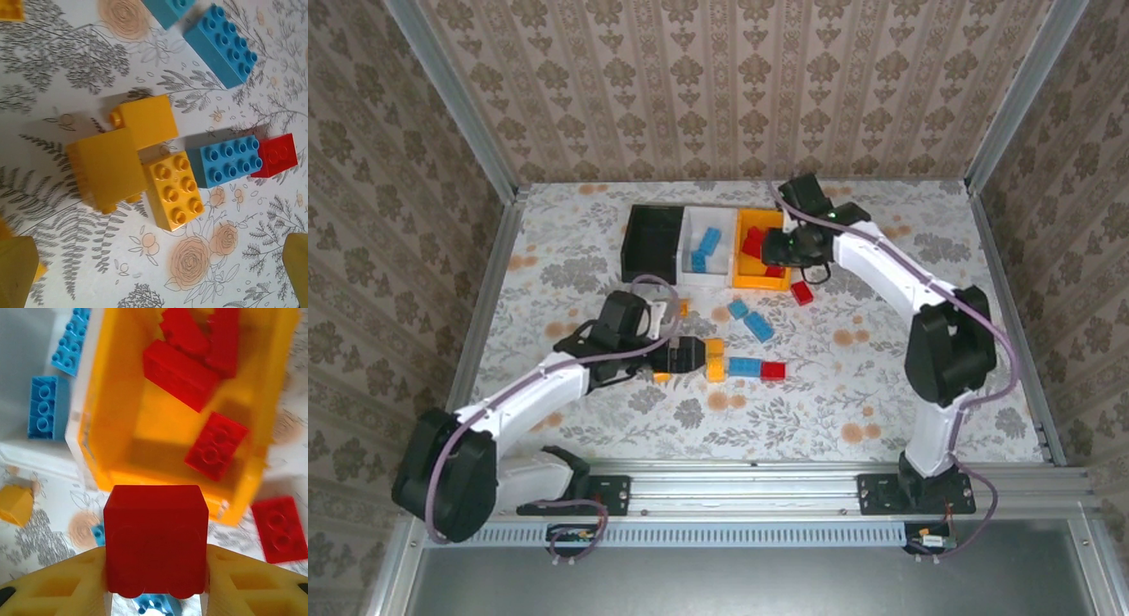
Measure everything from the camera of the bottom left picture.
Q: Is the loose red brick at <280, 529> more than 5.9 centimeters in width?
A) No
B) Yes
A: A
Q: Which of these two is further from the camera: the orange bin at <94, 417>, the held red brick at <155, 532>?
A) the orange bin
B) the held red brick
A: A
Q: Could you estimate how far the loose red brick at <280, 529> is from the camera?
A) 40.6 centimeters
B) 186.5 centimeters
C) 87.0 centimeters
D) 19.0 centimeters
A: D
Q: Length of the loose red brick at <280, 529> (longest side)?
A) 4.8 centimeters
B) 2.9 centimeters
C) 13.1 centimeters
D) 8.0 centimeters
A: A
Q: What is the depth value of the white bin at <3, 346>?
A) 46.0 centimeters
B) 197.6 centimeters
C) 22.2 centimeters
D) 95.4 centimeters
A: C
